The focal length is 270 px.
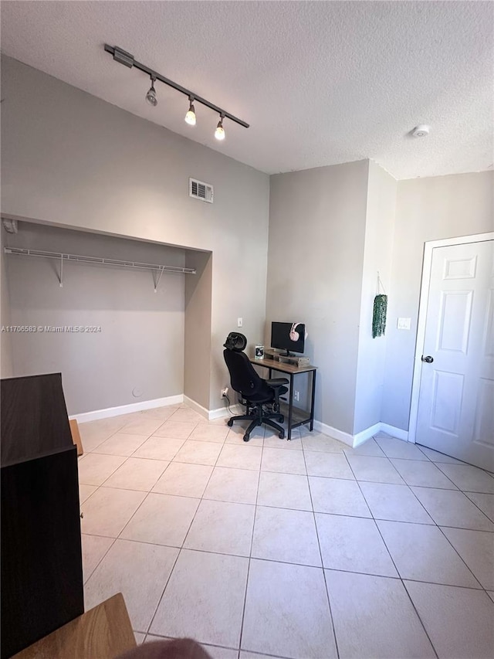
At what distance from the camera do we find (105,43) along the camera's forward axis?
1.67 meters

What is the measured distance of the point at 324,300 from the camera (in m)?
2.98

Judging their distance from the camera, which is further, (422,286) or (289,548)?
(422,286)

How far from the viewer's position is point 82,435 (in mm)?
2854

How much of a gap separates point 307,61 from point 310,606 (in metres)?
3.01

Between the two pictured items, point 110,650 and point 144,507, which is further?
point 144,507

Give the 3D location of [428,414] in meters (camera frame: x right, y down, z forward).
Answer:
(1.90, 0.89, 2.85)

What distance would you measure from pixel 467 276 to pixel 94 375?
157 inches

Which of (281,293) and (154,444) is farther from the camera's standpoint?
(281,293)

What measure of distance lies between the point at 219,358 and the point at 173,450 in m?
1.12

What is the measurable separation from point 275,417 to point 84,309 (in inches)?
96.4

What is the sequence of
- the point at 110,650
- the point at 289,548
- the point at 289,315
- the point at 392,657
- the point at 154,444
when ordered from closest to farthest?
the point at 110,650 < the point at 392,657 < the point at 289,548 < the point at 154,444 < the point at 289,315

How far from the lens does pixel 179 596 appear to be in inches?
53.2

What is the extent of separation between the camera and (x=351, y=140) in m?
2.41

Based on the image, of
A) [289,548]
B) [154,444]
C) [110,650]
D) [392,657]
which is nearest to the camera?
[110,650]

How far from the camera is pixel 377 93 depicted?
1886 mm

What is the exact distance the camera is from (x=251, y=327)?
3523 millimetres

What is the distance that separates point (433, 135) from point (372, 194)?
59 cm

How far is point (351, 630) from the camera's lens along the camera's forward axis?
48.6 inches

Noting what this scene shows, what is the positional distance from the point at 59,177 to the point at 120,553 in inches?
102

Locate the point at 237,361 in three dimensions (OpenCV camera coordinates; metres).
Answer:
(-0.10, 0.33, 2.79)

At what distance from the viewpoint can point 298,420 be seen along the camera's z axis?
10.8ft

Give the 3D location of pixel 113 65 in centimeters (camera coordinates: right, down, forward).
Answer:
(-90, -179, 185)
